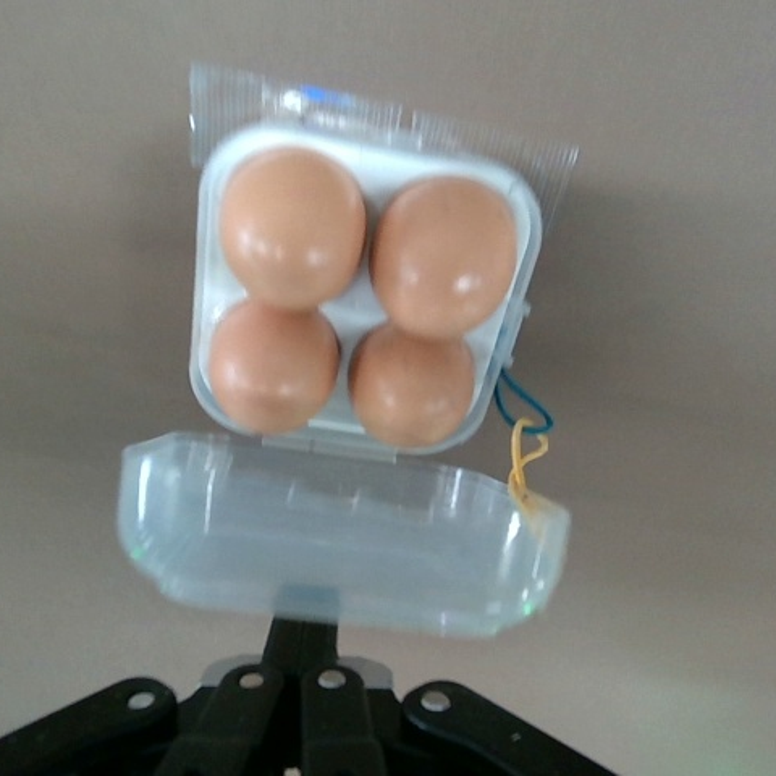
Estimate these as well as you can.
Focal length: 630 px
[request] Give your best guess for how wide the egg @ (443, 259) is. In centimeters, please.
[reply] 4.2
